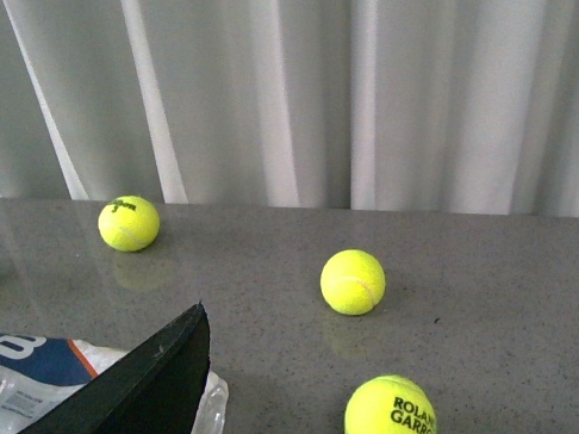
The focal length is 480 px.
Is the ball at pixel <390, 425> less than 53 cm from the gripper's fingertips? Return JSON.
Answer:
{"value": true}
Which side of the fingers is the can at pixel <20, 380> on, and how far over, in centimetres? Return JSON. Positive means left.
Answer:
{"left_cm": 23.2}
How far forward until the jaws are level with the can at pixel <20, 380>, in centimetres? Return JSON.
Answer:
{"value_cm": 13.7}
